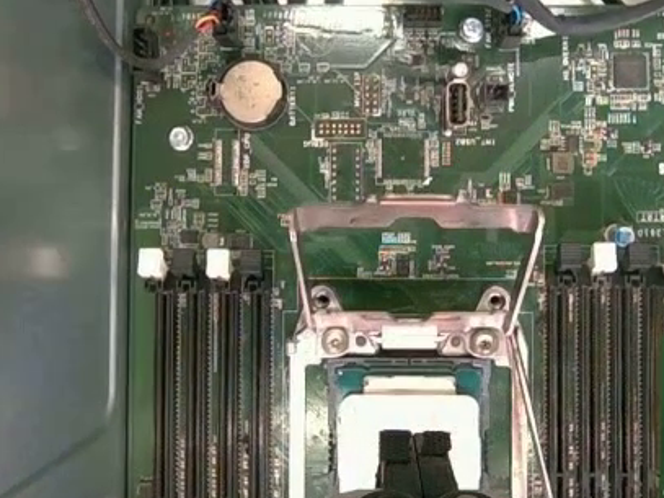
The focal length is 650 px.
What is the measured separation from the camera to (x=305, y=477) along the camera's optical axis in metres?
0.210

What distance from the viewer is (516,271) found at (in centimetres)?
20.4

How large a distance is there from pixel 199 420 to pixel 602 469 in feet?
0.419

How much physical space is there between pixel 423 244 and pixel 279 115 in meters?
0.062

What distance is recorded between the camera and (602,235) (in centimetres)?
20.2

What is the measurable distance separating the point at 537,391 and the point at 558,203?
0.060m

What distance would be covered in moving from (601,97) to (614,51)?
0.052 feet

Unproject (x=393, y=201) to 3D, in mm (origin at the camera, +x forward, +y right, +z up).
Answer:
(202, 20, 15)

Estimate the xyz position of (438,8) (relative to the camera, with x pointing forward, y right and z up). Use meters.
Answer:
(0.201, 0.034, 0.077)

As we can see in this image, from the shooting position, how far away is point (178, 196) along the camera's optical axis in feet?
0.700

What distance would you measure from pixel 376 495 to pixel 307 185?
0.367ft

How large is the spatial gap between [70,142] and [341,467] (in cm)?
12.4

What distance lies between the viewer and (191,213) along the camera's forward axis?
0.213 meters

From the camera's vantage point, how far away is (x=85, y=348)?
193mm

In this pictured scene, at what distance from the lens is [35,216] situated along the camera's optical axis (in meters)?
0.164

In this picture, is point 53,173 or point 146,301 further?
point 146,301

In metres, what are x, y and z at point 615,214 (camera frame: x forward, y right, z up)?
(0.202, 0.091, 0.011)

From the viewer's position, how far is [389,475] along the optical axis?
0.137 metres

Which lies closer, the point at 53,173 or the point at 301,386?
the point at 53,173

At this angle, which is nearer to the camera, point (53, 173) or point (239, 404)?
point (53, 173)

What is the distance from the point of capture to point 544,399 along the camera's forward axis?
0.204 meters
